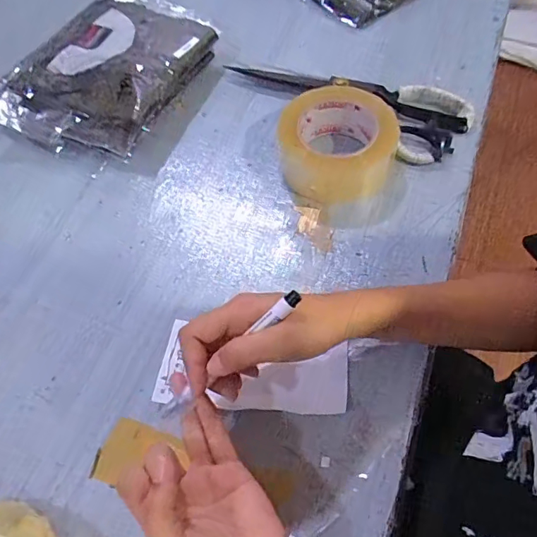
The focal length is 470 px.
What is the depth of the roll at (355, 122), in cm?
49.3
